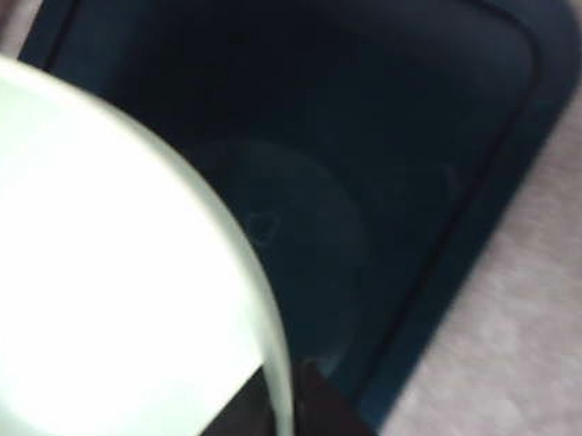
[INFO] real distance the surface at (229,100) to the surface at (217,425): 5 inches
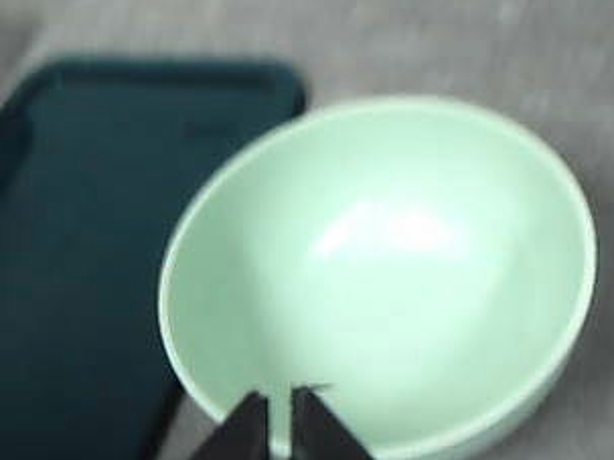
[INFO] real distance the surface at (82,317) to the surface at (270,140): 4 inches
